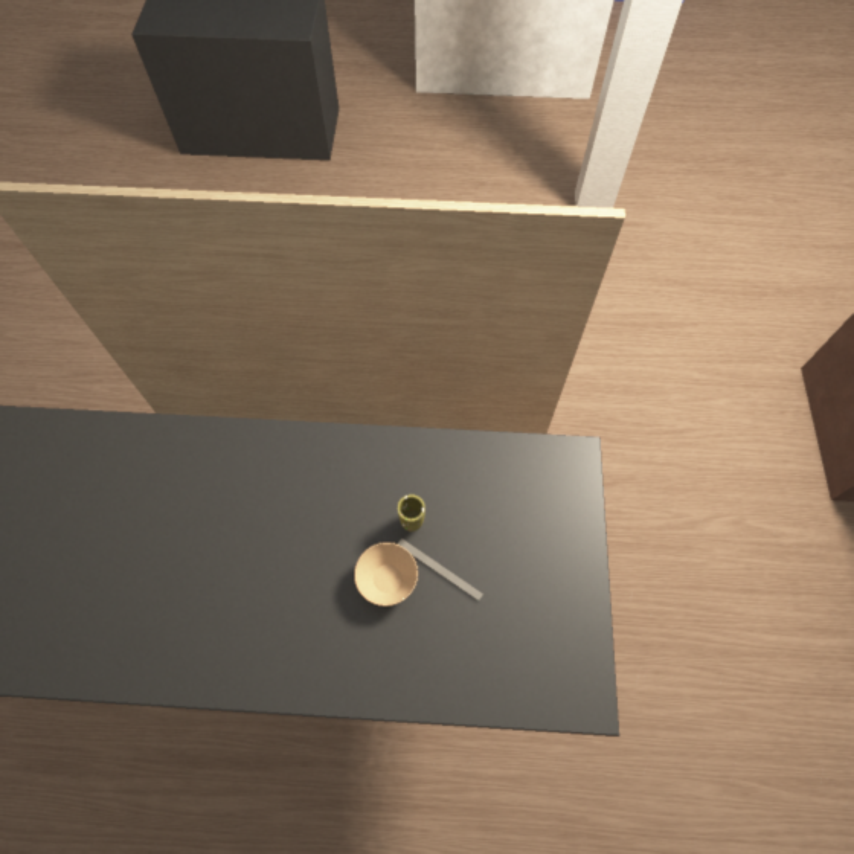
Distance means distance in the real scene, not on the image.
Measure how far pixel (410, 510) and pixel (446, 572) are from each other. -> 124mm.
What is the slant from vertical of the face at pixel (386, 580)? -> 90 deg.
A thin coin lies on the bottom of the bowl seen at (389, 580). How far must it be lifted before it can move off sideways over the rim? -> 35mm.
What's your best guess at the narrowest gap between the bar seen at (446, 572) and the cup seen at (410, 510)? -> 18mm.
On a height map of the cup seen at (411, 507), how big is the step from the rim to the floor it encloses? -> 61mm.
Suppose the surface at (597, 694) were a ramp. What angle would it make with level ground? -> 0 deg.
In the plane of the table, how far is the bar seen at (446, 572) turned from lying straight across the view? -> 35 deg.
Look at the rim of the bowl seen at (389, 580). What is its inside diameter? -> 100mm.
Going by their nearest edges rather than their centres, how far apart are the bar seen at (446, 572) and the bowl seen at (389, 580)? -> 22mm.
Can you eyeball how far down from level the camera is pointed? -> 63 deg.
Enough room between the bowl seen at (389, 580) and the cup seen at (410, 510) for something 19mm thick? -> Yes.
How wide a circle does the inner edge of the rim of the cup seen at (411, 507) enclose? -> 39mm.
